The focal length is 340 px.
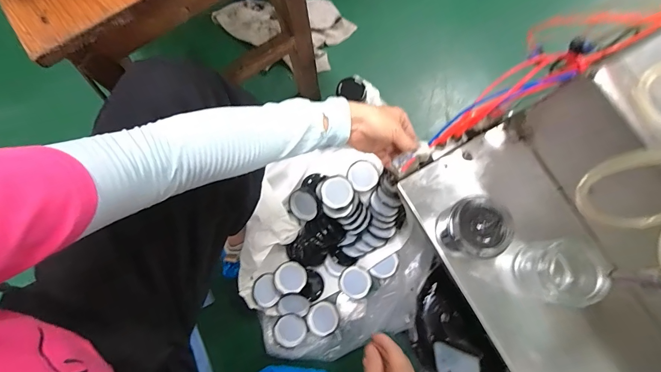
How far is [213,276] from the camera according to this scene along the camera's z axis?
726 millimetres

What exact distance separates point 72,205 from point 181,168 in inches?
3.72

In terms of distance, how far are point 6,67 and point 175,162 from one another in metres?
1.149

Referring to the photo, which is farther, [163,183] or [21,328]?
[163,183]

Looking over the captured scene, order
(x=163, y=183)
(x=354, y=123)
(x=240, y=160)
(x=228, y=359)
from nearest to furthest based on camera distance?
(x=163, y=183) < (x=240, y=160) < (x=354, y=123) < (x=228, y=359)

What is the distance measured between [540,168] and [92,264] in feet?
1.760

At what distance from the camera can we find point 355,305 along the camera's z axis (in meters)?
0.680

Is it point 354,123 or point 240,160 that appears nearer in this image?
point 240,160

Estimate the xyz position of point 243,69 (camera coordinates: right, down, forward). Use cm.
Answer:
(-13.6, -18.2, 53.1)

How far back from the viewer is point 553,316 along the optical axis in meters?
0.540

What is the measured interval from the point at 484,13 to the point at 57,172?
1.068 metres

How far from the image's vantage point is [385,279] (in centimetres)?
68.9

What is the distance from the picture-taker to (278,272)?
676 millimetres

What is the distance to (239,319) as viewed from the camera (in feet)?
2.251

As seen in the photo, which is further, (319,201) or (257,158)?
(319,201)

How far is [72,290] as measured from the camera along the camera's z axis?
1.211 ft

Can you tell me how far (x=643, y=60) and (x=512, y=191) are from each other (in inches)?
7.47

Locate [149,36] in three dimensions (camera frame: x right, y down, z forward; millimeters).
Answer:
(-197, -162, 370)

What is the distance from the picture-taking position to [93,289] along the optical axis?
378 mm

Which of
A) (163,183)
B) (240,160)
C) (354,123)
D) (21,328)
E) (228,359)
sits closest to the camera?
(21,328)

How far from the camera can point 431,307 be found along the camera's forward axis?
675 millimetres

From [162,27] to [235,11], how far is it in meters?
0.508

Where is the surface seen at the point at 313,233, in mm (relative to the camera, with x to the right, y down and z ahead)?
(-34, 95, 683)
